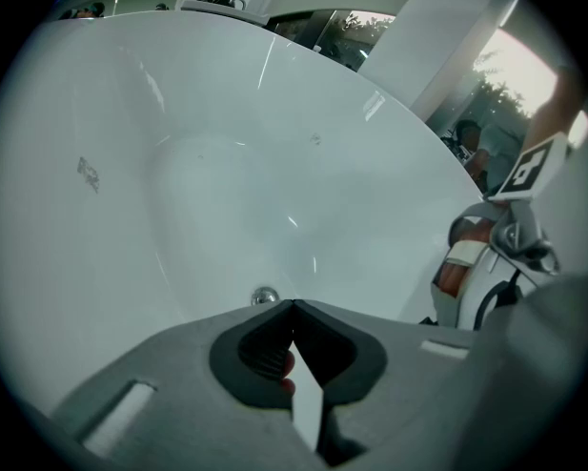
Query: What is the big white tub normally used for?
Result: It is normally used for holding water to bathe or wash in.
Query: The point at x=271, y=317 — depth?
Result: 7.9 centimeters
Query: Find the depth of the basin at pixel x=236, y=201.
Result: 40.2 centimeters
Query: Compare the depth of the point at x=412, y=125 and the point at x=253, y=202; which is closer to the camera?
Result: The point at x=412, y=125
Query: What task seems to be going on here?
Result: A hand-held gripper is being held over a white tub, perhaps to clean it or pick something out of it.
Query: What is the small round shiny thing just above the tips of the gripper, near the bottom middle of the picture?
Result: It looks like a metal drain at the bottom of the white tub.
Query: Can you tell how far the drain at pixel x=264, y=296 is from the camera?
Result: 33.1 centimeters
